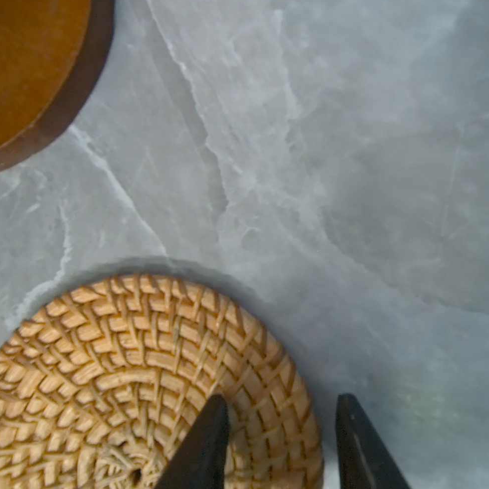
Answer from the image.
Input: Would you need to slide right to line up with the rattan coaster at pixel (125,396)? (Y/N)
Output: N
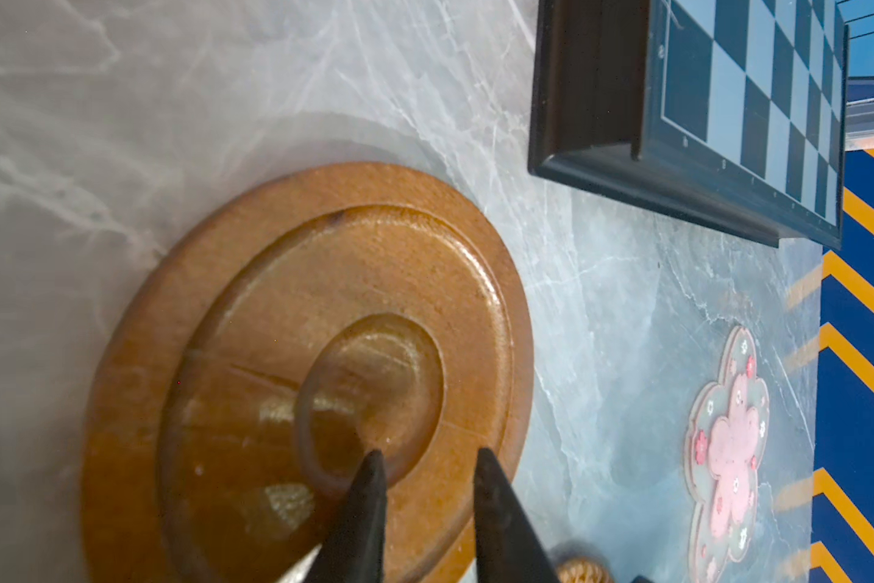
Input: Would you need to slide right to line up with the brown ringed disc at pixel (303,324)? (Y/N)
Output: N
